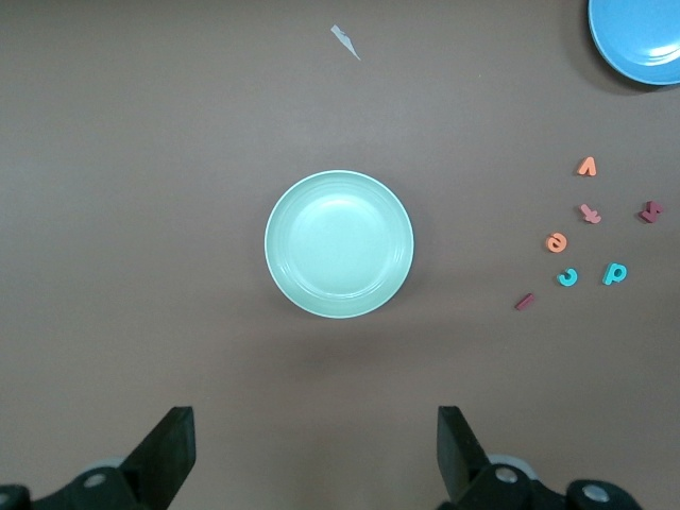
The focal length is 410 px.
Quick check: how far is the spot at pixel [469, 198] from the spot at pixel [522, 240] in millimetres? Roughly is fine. approx 96 mm
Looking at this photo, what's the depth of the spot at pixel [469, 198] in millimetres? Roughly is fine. It's 560 mm away.
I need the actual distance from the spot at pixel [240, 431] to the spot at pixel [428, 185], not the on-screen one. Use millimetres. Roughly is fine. It's about 453 mm.
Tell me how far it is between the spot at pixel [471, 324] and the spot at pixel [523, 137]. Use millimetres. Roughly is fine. Roughly 265 mm.
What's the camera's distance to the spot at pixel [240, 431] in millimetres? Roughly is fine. It's about 615 mm away.
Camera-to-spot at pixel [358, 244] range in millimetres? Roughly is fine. Maybe 565 mm.
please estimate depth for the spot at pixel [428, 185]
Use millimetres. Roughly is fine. About 558 mm.
